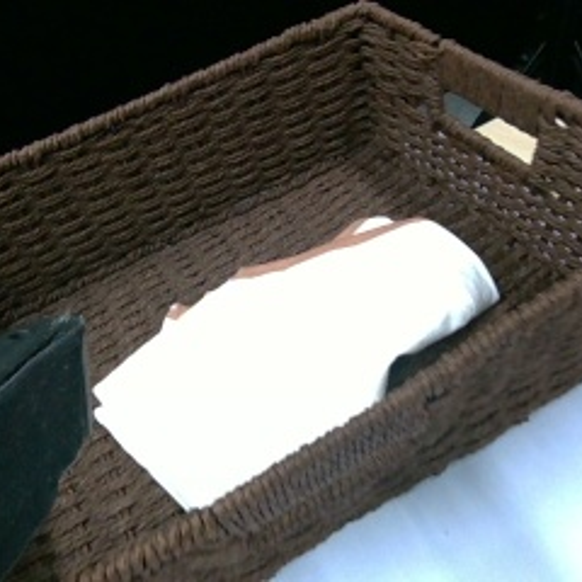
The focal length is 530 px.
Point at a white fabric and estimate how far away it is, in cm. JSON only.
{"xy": [260, 369], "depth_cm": 31.5}
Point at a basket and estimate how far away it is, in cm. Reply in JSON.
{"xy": [301, 139], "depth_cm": 41.0}
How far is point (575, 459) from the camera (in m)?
0.27
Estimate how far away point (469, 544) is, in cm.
25.1
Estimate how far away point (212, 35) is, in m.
0.96
